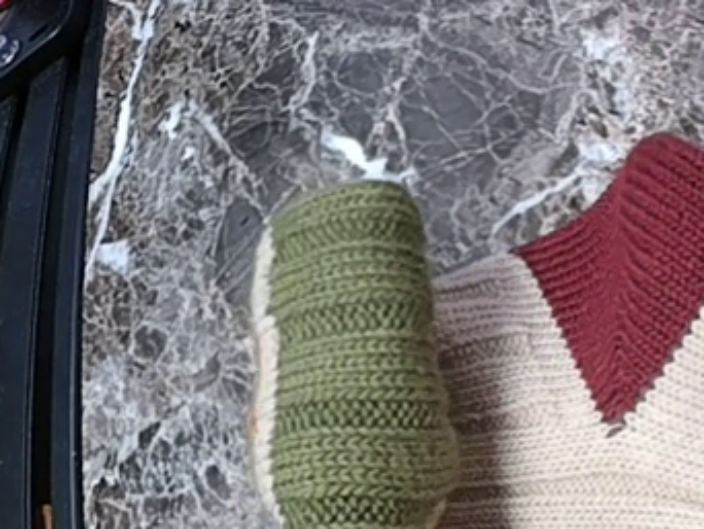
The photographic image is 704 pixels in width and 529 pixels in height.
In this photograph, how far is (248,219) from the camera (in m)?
0.157

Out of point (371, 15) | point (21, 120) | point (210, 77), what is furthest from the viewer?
point (21, 120)

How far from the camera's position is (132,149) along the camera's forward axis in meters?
0.193

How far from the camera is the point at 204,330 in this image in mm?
149

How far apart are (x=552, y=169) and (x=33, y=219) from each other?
0.156 meters

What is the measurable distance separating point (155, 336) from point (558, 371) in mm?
93

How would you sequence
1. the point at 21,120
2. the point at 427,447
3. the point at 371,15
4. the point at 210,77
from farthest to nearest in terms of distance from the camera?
1. the point at 21,120
2. the point at 210,77
3. the point at 371,15
4. the point at 427,447

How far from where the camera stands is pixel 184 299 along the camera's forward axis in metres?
0.156

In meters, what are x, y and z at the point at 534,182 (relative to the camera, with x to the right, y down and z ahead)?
(0.033, -0.015, 0.125)

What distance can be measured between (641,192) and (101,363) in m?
0.125

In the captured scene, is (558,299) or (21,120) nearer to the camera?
(558,299)

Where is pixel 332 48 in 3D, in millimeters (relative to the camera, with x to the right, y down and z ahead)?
(-5, -53, 168)

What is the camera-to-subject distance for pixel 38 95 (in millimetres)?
240

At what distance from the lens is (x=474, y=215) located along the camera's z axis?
0.128 meters

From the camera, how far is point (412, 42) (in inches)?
6.14

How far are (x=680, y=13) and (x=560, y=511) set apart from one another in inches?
3.80

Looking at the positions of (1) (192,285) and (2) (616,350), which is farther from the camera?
(1) (192,285)

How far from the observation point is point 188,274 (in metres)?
0.159

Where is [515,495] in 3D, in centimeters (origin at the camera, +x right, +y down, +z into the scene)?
(2.3, 3.3, 9.5)

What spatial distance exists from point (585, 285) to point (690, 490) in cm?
3.5

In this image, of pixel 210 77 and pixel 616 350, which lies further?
pixel 210 77

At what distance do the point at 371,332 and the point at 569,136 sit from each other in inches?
2.45

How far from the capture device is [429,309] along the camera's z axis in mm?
93
